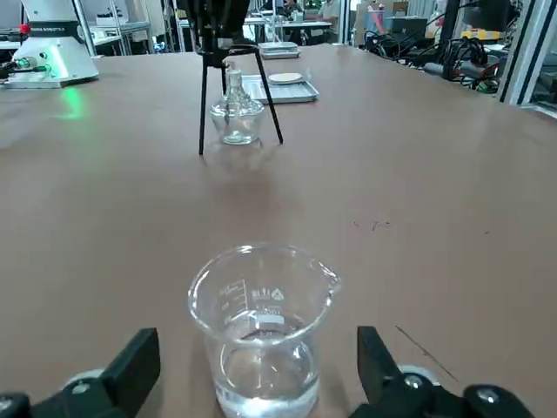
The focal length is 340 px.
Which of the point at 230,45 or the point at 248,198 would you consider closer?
the point at 248,198

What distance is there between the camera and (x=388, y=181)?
0.375 meters

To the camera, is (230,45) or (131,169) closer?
(230,45)

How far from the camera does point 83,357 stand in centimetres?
19.4

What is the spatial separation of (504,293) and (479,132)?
0.356 meters

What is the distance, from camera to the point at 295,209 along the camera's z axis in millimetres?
330

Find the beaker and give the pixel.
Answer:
(262, 331)

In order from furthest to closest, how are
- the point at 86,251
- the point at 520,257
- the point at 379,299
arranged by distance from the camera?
the point at 86,251
the point at 520,257
the point at 379,299

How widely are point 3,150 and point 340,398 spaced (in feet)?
1.886

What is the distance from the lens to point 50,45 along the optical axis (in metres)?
0.866

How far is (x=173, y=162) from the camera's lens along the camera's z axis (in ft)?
1.432

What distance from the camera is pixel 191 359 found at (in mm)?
191

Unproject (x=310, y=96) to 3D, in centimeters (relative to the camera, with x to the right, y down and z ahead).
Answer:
(6.1, -22.9, 67.5)

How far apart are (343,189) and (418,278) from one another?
0.465ft

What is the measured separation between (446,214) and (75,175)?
42.2 cm

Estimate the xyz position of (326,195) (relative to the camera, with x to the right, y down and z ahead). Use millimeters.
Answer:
(49, -16, 351)

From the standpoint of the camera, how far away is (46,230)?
0.309 metres

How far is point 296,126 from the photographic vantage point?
552mm
